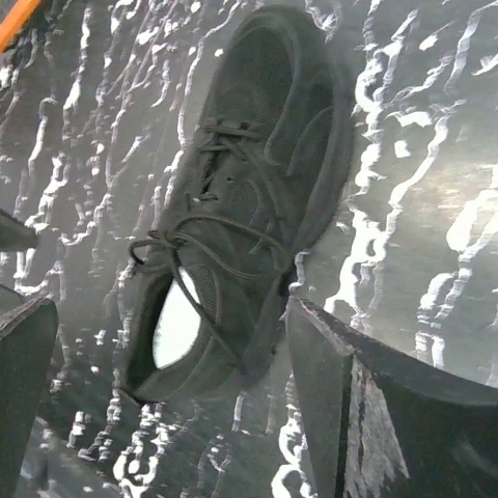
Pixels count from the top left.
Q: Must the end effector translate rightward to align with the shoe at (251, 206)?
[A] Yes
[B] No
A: A
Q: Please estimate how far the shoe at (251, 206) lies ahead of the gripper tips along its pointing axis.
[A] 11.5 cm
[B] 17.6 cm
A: A
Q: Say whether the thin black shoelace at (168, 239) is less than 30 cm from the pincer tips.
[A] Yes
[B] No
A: A
